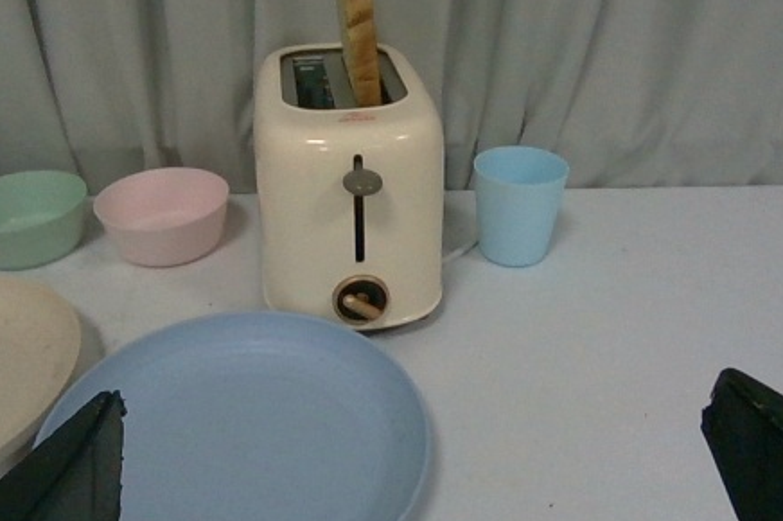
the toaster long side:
18 centimetres
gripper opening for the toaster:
12 centimetres
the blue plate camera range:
44 centimetres
